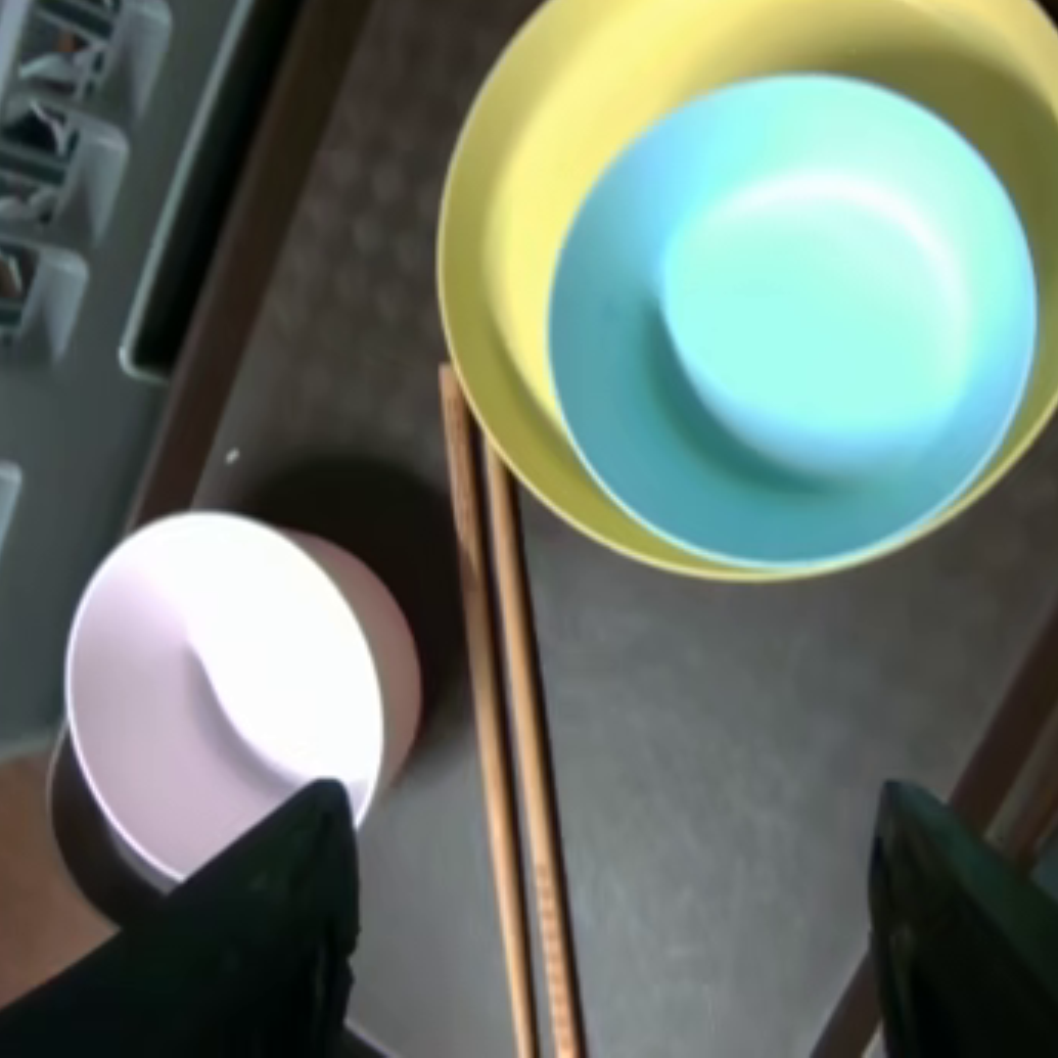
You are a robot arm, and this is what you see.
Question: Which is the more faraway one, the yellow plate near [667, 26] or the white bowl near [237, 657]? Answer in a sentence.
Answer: The white bowl is farther.

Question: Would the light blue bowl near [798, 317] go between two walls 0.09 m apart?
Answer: no

